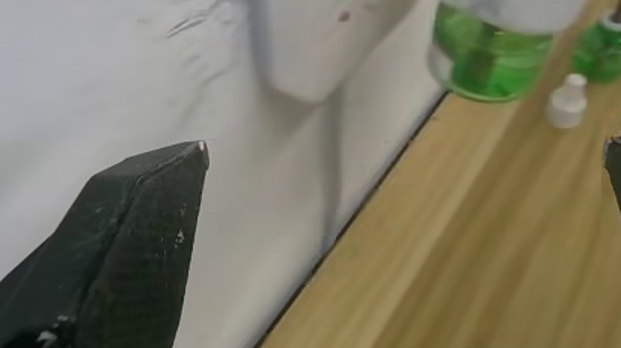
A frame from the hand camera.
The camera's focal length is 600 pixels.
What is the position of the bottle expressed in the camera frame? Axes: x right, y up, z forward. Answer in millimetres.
(44, 17, 209)
